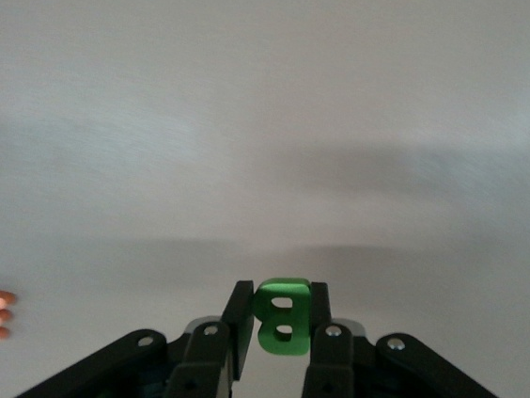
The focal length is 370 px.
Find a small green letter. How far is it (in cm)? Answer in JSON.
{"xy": [274, 337], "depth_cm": 14.4}
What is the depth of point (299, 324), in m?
0.144
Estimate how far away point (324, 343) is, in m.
0.111
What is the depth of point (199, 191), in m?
0.234
